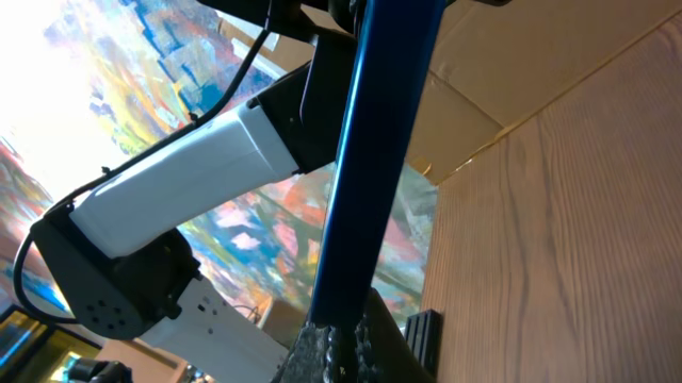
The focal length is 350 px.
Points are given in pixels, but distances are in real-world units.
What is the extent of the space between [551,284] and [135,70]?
1.032m

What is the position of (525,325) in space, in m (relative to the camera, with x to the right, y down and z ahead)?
(0.220, 0.158, 0.401)

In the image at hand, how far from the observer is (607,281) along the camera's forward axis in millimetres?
347

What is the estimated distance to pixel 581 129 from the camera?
50.5cm

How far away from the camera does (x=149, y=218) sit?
0.274 metres

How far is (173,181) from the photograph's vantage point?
0.254 meters

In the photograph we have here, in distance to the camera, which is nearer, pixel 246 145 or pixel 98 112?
pixel 246 145

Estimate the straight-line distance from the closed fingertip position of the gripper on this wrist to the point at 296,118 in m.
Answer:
0.148

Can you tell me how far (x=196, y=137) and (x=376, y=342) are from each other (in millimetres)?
212

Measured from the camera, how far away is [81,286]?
29.5 centimetres

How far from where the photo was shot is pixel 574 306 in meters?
0.362

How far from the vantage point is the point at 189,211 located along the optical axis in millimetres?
266

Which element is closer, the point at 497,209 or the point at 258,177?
the point at 258,177

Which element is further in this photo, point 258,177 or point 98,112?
point 98,112

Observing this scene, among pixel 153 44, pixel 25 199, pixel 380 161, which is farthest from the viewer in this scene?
pixel 25 199

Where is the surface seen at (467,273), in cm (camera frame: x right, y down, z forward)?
(20.5, 13.4, 54.7)

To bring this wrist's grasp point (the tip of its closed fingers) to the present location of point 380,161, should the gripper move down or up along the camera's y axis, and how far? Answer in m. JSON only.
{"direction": "up", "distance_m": 0.040}

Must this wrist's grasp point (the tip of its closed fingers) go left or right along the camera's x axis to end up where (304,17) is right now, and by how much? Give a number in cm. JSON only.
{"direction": "left", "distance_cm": 2.0}

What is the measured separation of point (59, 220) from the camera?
27.7 cm

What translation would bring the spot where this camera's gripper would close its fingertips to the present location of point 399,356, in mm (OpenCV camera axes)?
(12, -3, -30)

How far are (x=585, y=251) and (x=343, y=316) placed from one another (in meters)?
0.421

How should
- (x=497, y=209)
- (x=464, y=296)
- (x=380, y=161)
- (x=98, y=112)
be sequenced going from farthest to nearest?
(x=98, y=112)
(x=497, y=209)
(x=464, y=296)
(x=380, y=161)

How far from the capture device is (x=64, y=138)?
124.7 cm

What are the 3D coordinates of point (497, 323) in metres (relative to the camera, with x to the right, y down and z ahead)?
(0.203, 0.172, 0.438)

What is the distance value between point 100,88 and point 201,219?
1.880 feet

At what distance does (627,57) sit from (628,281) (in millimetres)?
363

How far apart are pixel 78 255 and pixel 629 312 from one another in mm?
487
